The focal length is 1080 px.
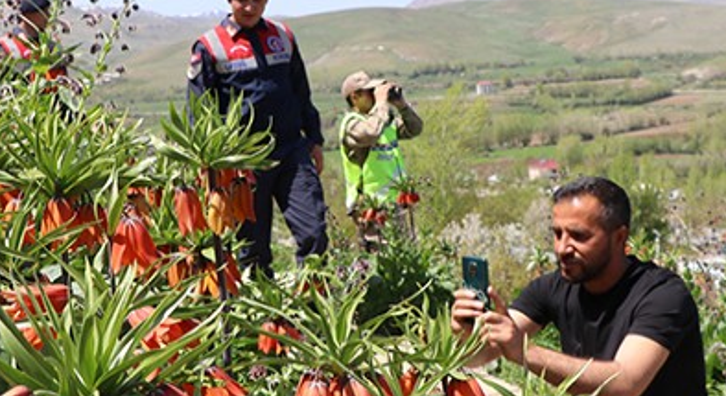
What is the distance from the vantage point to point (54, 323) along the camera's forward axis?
3.87 feet

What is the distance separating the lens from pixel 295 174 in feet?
17.1

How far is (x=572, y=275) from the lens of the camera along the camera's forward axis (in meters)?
3.22

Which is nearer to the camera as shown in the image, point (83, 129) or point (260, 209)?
point (83, 129)

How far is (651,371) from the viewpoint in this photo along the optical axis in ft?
9.84

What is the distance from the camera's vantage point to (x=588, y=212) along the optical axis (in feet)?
10.2

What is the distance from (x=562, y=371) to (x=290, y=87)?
9.41 feet

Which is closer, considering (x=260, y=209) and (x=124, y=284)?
(x=124, y=284)

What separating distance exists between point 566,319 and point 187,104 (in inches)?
57.1

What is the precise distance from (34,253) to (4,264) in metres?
0.10

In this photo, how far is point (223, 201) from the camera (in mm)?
2362

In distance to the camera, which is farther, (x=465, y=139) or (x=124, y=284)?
(x=465, y=139)

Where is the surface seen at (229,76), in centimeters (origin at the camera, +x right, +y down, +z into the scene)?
(-64, -58, 515)

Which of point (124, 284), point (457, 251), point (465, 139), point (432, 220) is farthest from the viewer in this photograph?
point (465, 139)

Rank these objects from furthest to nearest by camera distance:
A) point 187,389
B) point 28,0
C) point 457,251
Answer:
point 457,251 > point 28,0 > point 187,389

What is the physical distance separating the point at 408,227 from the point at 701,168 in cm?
5974

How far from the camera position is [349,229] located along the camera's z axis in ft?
39.6

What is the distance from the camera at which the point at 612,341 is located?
320 centimetres

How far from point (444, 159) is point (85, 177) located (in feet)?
48.7

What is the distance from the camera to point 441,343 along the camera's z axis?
1.85 meters

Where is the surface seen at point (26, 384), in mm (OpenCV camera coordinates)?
(-364, 202, 1144)

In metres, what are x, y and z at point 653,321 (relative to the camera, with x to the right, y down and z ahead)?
(0.81, 0.34, 3.06)

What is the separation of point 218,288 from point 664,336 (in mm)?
1303
